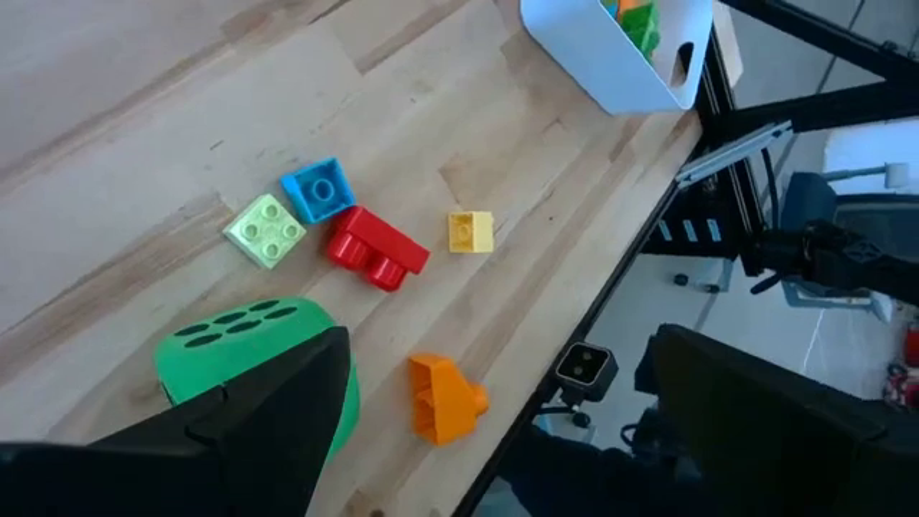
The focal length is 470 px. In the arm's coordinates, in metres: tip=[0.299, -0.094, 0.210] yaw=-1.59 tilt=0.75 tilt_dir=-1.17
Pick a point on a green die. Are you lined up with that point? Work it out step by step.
Green die: at (230, 354)
Spot straight below the gripper: (243, 275)
Gap right in the picture ≈ -0.025 m
Gap up in the picture ≈ -0.029 m
Picture right, in the arm's axes = (cos(yaw), sin(yaw)) = (cos(-1.59), sin(-1.59)) = (-0.019, -1.000)
Picture up, in the arm's axes = (-sin(yaw), cos(yaw)) = (1.000, -0.019)
Move = gap right × picture right + gap up × picture up = -0.025 × (-0.019, -1.000) + (-0.029) × (1.000, -0.019) = (-0.029, 0.026) m
Target = tip + move = (0.299, -0.094) + (-0.029, 0.026) = (0.270, -0.068) m
Length of the move = √((-0.029)² + 0.026²) = 0.039 m
Lined up (within 0.02 m)? 0.039 ≥ 0.02, so no
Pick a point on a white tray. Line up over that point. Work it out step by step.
White tray: at (619, 53)
Spot straight below the gripper: (243, 275)
Gap right in the picture ≈ 0.298 m
Gap up in the picture ≈ 0.181 m
Picture right, in the arm's axes = (cos(yaw), sin(yaw)) = (cos(-1.59), sin(-1.59)) = (-0.019, -1.000)
Picture up, in the arm's axes = (-sin(yaw), cos(yaw)) = (1.000, -0.019)
Move = gap right × picture right + gap up × picture up = 0.298 × (-0.019, -1.000) + 0.181 × (1.000, -0.019) = (0.175, -0.301) m
Target = tip + move = (0.299, -0.094) + (0.175, -0.301) = (0.474, -0.395) m
Length of the move = √(0.175² + (-0.301)²) = 0.348 m
Already lined up (within 0.02 m)? 0.348 ≥ 0.02, so no
